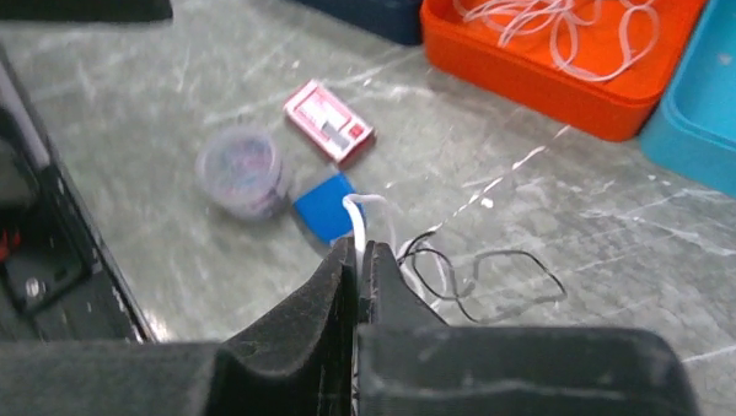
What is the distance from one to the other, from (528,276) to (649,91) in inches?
6.97

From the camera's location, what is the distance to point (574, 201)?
15.15 inches

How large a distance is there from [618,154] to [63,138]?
18.24 inches

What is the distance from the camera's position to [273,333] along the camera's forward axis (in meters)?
0.08

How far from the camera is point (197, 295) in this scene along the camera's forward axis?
0.40m

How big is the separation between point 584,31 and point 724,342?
257mm

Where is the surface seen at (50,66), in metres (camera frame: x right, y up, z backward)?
(-0.298, 0.133, -0.503)

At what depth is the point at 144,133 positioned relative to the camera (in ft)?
1.51

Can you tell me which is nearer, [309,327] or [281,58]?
[309,327]

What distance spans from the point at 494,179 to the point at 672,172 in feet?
0.42

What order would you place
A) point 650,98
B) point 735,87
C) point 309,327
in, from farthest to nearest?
1. point 735,87
2. point 650,98
3. point 309,327

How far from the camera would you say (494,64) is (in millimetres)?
391

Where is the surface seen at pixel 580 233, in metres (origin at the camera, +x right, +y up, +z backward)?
(0.152, -0.018, -0.376)

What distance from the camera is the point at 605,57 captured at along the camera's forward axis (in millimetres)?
418

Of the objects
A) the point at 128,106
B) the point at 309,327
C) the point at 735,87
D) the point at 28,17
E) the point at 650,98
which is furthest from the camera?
the point at 128,106

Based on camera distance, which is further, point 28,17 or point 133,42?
point 133,42

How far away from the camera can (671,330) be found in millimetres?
346

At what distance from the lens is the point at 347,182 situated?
394 millimetres

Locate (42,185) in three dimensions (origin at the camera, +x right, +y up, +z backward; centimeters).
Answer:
(-27.2, 1.9, -45.2)

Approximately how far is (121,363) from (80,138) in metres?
0.50

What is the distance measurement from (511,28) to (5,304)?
45.5 centimetres

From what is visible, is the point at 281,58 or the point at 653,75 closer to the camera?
the point at 653,75

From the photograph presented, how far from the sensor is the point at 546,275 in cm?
37.0
